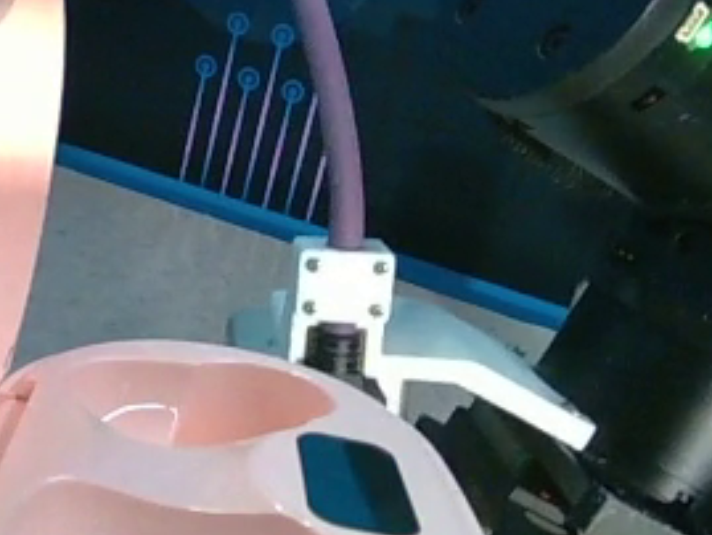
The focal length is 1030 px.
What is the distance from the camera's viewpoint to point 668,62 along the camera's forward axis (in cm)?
18.1

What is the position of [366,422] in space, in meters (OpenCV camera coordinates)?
(0.001, 0.013, 0.090)

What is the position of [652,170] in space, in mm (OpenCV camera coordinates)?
(55, -18, 203)

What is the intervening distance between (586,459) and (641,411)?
1.6 cm

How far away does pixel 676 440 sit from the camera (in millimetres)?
235

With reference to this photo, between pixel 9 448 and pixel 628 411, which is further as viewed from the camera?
pixel 628 411

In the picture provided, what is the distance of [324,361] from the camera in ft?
0.718

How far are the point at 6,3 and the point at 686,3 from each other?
129mm

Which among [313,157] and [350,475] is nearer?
[350,475]

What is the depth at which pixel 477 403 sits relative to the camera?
0.265m

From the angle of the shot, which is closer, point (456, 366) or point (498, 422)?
point (456, 366)

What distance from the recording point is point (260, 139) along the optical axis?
0.807 meters

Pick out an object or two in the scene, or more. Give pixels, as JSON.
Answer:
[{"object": "lilac cable", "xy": [318, 1]}]

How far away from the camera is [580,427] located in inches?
9.31

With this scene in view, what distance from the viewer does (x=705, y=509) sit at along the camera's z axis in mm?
238

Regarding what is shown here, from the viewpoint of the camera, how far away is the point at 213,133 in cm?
81.5

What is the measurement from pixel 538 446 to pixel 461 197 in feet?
1.832
